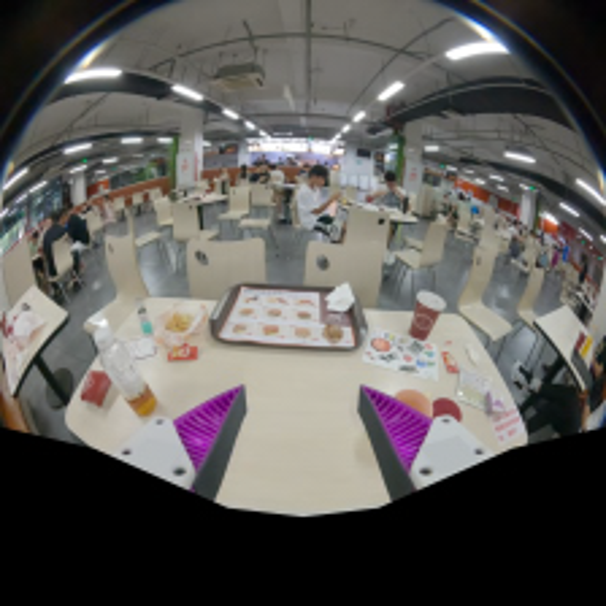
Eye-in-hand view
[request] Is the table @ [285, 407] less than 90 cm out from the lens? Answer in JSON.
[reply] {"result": true}
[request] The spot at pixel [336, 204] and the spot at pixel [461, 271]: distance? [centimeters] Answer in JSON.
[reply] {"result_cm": 248.0}
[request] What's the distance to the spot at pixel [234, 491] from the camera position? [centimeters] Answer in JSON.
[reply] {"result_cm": 28.2}
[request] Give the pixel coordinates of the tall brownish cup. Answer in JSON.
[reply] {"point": [426, 315]}
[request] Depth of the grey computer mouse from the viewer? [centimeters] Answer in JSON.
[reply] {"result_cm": null}
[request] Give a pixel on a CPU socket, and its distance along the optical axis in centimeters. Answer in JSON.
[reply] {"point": null, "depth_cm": null}
